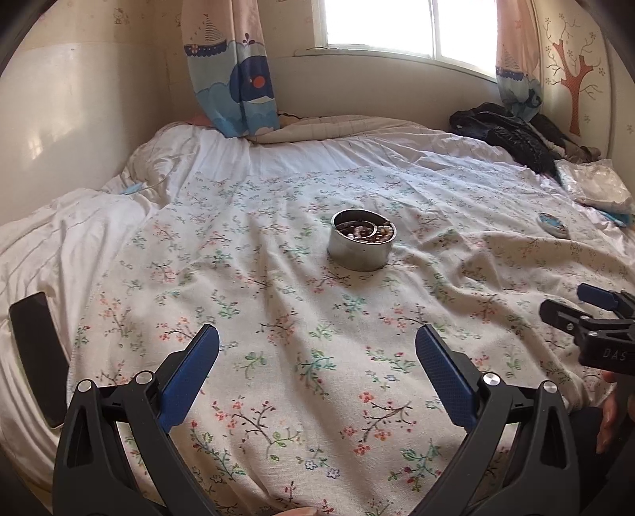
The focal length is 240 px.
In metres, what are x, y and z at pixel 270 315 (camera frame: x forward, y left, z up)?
(0.287, 0.054, -0.068)

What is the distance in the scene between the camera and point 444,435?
0.129 metres

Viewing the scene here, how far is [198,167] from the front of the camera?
2.058ft

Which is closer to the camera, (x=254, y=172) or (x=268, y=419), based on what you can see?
(x=268, y=419)

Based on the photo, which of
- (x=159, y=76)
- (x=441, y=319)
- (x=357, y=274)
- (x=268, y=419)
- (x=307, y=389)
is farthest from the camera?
(x=159, y=76)

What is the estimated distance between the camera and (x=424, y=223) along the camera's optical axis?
39.9 centimetres

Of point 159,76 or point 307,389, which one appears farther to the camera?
point 159,76

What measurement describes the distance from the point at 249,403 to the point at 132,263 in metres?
0.273

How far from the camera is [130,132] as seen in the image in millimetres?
654

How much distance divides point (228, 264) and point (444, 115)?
133.8 centimetres

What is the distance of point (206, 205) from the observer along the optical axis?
21.63 inches

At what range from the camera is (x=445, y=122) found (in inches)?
41.55

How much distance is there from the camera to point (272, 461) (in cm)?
13.1

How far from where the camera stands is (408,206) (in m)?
0.438

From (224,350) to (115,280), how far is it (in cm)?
18.9

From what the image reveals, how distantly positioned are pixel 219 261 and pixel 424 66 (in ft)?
4.389

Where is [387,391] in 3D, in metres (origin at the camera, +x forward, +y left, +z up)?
(0.177, -0.060, -0.111)

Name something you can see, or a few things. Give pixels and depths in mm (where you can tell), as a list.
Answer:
- round metal tin (362, 241): 342 mm
- small lid (552, 225)
- black phone (38, 357)
- plastic bag (595, 185)
